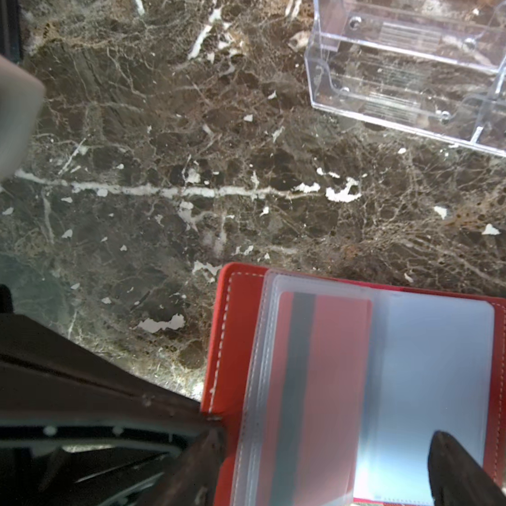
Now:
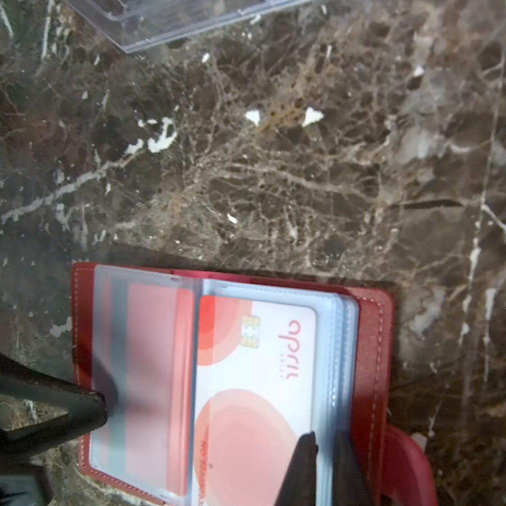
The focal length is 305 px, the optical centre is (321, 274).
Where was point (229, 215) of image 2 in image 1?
[406, 274]
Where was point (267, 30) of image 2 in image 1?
[462, 158]
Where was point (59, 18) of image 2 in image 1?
[225, 35]
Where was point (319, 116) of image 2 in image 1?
[496, 232]
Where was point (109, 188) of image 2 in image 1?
[267, 211]
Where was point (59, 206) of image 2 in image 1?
[186, 205]
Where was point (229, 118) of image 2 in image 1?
[418, 203]
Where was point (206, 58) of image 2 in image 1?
[402, 151]
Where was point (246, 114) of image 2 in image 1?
[435, 207]
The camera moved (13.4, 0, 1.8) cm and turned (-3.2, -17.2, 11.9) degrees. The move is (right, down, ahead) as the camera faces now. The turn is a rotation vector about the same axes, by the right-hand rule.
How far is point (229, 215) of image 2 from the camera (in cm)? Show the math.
In image 1: (406, 274)
Lens distortion: small
With the camera's turn undone = (406, 274) rotated by (3.2, 17.2, -11.9) degrees = (513, 225)
Shift in x = 513 − 229 = 284 px
Pixels from centre = 513 − 321 = 192 px
Depth = (focal length × move right − pixels from centre × move ahead) ÷ shift = (305 × 13.4 − 192 × 1.8) ÷ 284 = (4087 − 345.6) ÷ 284 = 3741.4 ÷ 284 = 13.2 cm
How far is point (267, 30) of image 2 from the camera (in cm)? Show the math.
In image 1: (462, 158)
Lens distortion: small, but non-square pixels can throw off triangulation
Estimated depth ≈ 12.2 cm
